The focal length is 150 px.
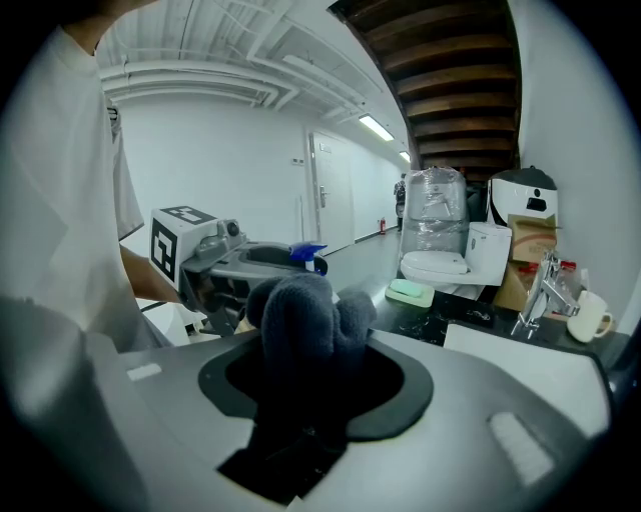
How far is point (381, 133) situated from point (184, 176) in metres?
3.166

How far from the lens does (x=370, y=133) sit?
2.881 meters

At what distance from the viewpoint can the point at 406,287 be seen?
371 mm

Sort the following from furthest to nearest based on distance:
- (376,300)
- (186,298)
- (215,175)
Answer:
(215,175)
(376,300)
(186,298)

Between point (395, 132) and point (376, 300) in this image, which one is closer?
point (376, 300)

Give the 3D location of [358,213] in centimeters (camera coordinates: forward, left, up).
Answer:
(298.8, -82.9, 78.9)

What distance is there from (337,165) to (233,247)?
8.909 feet

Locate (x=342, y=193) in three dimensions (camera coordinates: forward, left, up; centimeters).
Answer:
(256.9, -43.6, 103.9)

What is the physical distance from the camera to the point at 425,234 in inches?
43.49

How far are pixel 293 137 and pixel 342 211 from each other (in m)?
1.430

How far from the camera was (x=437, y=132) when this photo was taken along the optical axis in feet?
3.730

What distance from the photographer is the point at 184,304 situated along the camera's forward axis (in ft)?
0.399

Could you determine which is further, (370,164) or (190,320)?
(370,164)

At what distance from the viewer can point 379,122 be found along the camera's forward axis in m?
1.996

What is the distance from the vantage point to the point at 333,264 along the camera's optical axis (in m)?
2.331

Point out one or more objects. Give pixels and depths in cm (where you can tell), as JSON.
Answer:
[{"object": "pump", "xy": [306, 254], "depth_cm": 13.0}, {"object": "dark grey cloth", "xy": [306, 325], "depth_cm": 5.9}, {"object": "tap", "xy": [537, 291]}]

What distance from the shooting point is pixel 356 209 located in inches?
115.17

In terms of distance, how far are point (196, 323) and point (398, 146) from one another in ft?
17.762
